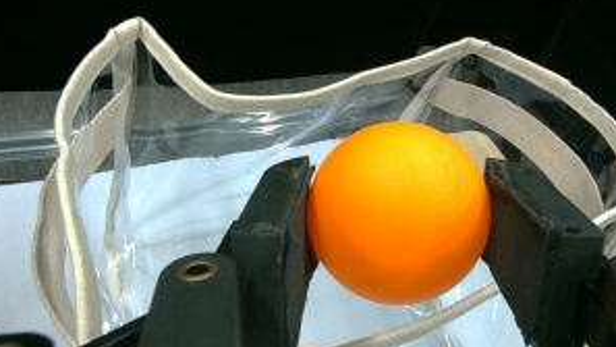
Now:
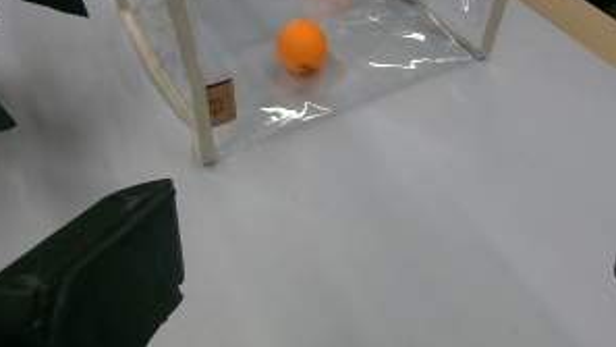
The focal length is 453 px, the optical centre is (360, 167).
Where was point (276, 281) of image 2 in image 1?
out of view
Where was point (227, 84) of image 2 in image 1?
out of view
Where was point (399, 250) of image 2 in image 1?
out of view
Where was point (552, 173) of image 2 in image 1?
out of view
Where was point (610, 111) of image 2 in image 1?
out of view
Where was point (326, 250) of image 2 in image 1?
out of view
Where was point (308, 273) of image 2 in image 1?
out of view
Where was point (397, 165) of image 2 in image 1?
out of view
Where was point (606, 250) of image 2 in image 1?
out of view
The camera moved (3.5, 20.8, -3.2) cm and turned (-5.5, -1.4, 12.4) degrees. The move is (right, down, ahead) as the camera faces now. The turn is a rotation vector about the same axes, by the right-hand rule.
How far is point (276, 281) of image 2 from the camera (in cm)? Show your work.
Same point in image 1: out of view, so can't triangulate
Depth by eye ~ 25.2 cm
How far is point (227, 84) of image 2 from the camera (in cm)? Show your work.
Same point in image 1: out of view, so can't triangulate
Depth by eye ~ 26.5 cm
